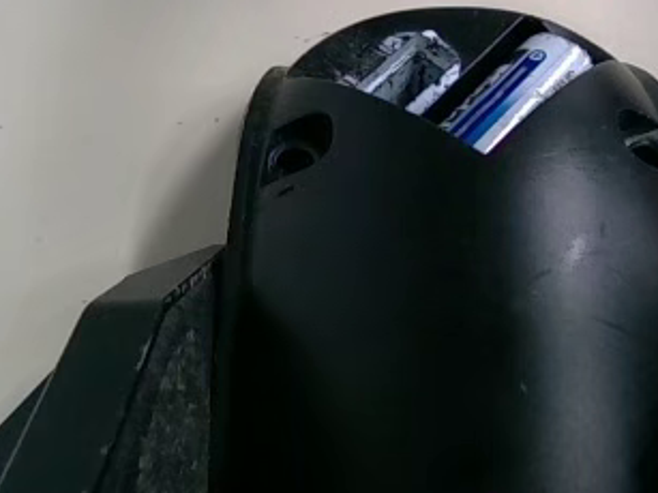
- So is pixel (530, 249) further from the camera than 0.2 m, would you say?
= no
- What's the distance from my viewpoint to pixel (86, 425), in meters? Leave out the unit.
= 0.063
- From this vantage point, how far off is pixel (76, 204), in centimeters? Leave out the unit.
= 12.3
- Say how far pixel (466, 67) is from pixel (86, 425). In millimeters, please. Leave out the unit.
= 67
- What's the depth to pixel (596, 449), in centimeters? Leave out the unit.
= 7.8
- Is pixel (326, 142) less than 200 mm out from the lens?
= yes
